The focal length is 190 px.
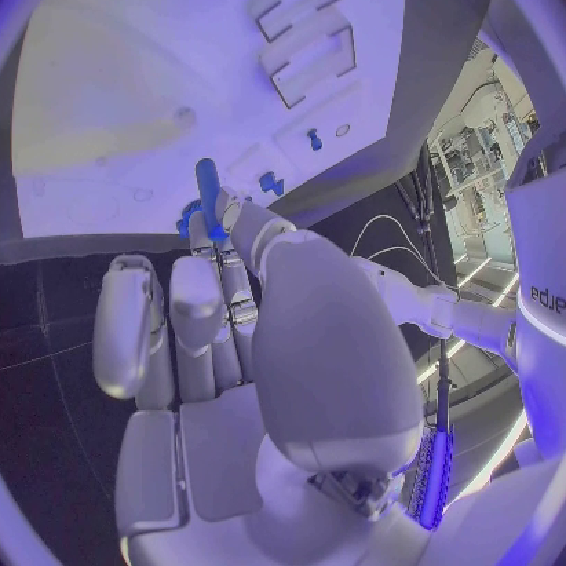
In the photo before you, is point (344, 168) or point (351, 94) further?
point (344, 168)

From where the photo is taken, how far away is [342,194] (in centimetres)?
52.4

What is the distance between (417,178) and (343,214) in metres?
0.35

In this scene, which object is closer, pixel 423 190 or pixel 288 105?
pixel 288 105

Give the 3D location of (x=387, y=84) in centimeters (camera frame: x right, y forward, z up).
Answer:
(12.6, 15.1, 18.4)

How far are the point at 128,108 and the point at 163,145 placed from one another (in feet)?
0.16

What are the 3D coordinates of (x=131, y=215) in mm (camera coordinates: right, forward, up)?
(-203, 194, 70)

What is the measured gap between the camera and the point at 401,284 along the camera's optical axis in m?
0.38

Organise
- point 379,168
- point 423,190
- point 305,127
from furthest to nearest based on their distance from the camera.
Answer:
point 423,190 > point 379,168 > point 305,127

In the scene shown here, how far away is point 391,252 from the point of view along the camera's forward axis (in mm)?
690

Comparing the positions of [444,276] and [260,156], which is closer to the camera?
[260,156]

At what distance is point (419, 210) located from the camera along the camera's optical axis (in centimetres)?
62.0

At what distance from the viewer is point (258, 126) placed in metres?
0.16

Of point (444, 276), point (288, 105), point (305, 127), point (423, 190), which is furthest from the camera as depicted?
point (444, 276)

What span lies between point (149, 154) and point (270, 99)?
120 millimetres

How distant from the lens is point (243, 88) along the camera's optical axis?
11.7 centimetres

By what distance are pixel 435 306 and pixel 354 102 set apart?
0.45 meters

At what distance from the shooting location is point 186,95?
0.10 m

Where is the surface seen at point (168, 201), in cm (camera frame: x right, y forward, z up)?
(-15.4, 21.3, 8.7)

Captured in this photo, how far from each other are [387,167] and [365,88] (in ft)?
1.15

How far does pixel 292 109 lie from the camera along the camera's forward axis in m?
0.16

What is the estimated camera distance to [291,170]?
0.27 meters

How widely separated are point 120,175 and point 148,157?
1.34 inches
